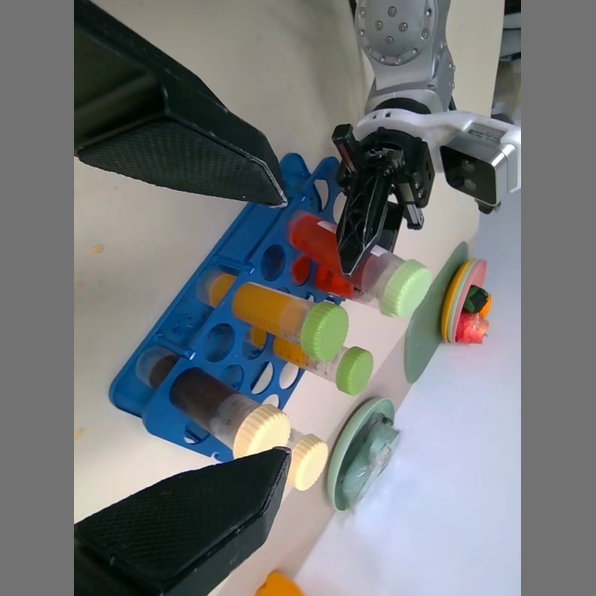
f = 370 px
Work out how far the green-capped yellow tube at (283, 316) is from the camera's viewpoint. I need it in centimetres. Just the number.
22.1
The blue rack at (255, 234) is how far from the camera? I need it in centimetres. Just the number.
26.7
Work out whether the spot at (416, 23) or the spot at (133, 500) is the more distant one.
spot at (416, 23)
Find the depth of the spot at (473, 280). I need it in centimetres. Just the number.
78.1
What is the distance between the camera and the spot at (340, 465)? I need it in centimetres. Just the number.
55.8
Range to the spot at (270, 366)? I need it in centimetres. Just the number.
31.2
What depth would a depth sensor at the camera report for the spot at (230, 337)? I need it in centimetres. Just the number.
25.8
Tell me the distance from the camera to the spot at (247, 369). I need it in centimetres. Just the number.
27.6
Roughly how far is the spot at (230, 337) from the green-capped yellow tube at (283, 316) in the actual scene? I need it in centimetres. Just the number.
5.6
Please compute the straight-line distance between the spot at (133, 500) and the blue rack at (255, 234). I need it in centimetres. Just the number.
21.0
